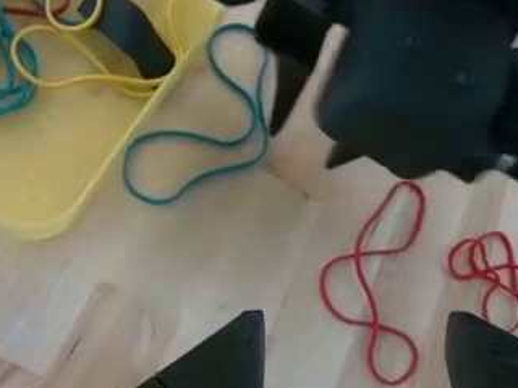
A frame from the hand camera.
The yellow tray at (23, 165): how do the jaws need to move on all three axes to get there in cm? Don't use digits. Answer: Left by fourteen centimetres, up by one centimetre, forward by fourteen centimetres
